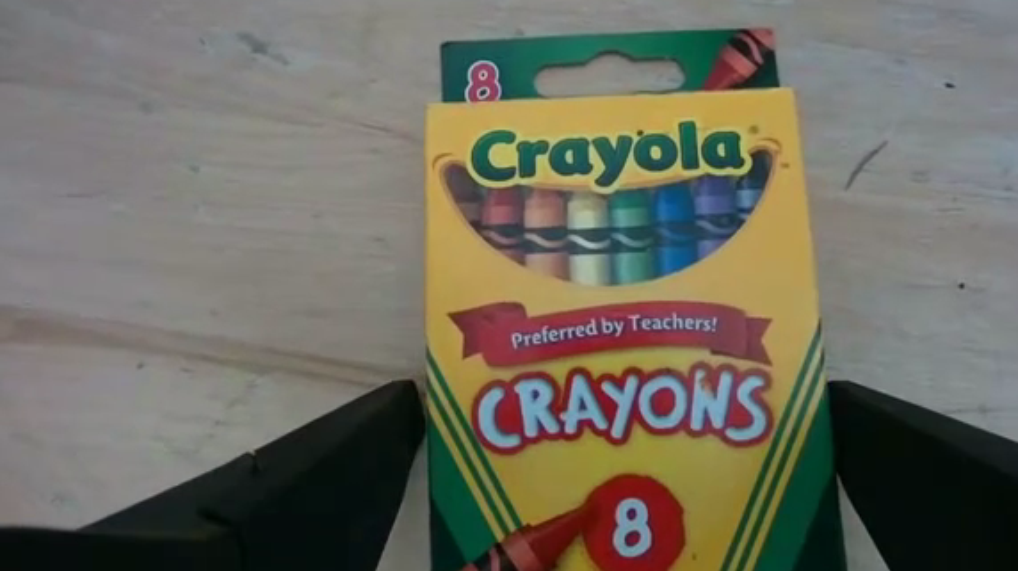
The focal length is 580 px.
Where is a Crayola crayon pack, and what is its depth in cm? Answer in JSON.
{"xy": [630, 470], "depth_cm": 9.8}
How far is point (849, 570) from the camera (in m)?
0.105
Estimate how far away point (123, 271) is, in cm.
11.7
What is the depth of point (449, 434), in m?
0.100
